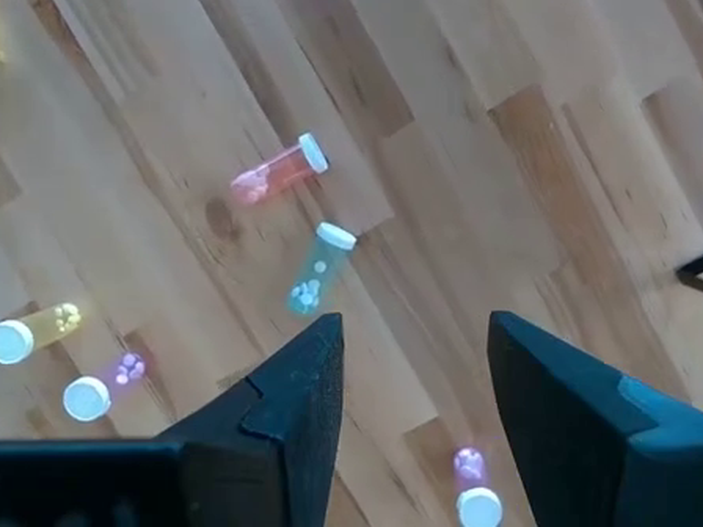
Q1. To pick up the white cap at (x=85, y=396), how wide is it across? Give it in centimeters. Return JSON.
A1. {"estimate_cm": 3.0}

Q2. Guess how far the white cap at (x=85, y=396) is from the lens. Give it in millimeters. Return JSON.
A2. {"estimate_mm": 338}

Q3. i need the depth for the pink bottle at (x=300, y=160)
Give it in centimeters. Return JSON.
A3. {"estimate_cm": 35.0}

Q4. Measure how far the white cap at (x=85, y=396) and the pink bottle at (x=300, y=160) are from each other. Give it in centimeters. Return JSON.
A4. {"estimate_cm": 21.4}

